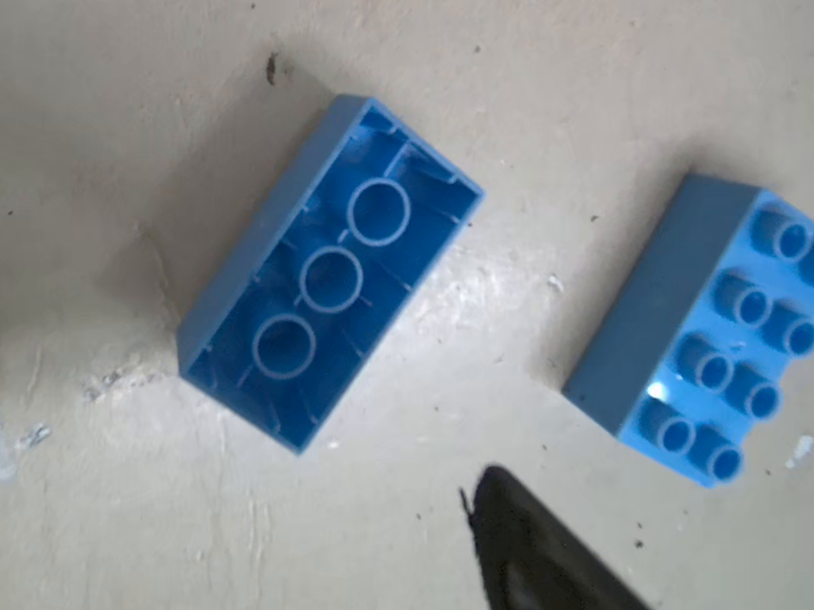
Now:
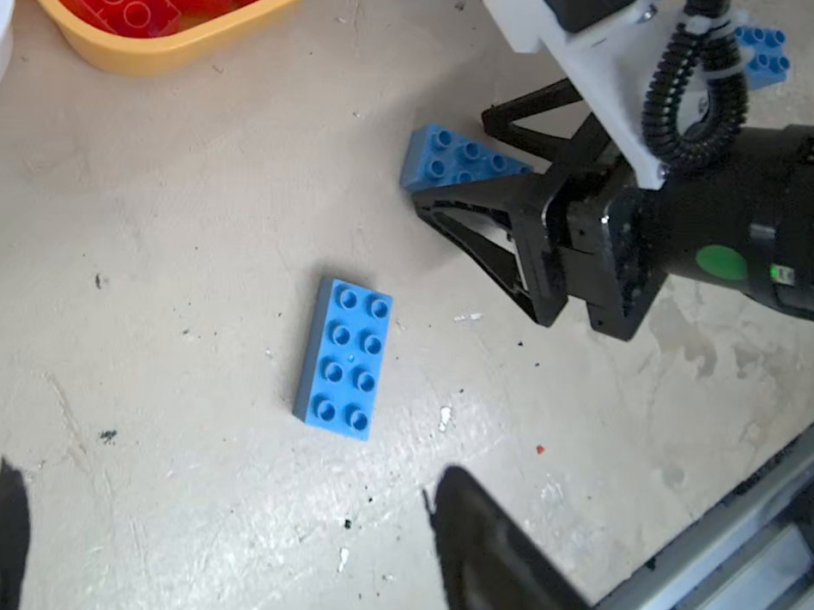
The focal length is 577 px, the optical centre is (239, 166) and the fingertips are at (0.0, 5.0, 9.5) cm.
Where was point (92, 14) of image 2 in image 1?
out of view
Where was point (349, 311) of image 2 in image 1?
[771, 262]
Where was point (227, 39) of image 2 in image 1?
out of view
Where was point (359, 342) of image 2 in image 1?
[773, 326]
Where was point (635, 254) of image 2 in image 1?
out of view
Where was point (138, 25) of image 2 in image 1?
out of view
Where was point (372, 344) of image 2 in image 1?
[798, 335]
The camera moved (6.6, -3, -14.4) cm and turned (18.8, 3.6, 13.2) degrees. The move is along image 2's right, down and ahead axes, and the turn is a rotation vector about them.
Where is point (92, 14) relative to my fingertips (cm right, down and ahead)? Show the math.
In image 1: out of view, so can't triangulate
Depth by eye ≈ 27.3 cm
Right of the camera ≈ -6.9 cm
Down from the camera ≈ -6.7 cm
From the fingertips = (right, down, depth) - fingertips = (-6.9, -6.7, 27.3) - (0.0, 5.0, 9.5) = (-6.9, -11.7, 17.8) cm
Would the fingertips close on that exact spot? no
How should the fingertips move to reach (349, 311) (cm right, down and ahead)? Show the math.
In image 1: (771, 262)
Lens distortion: small
Corrected for the turn = (771, 262) rotated by (-18.8, -3.6, -13.2) degrees = (773, 332)
Shift in x = 773 - 349 = 424 px
Pixels from centre = 773 - 239 = 534 px
Depth = (focal length × move right - pixels from centre × move ahead) / shift = (577 × 6.6 - 534 × (-14.4)) / 424 = (3808.2 - (-7689.6)) / 424 = 11497.8 / 424 = 27.1 cm
Right of the camera ≈ 5.2 cm
Down from the camera ≈ 6.4 cm
From the fingertips = (right, down, depth) - fingertips = (5.2, 6.4, 27.1) - (0.0, 5.0, 9.5) = (5.2, 1.4, 17.6) cm
Would the fingertips close on that exact spot? no
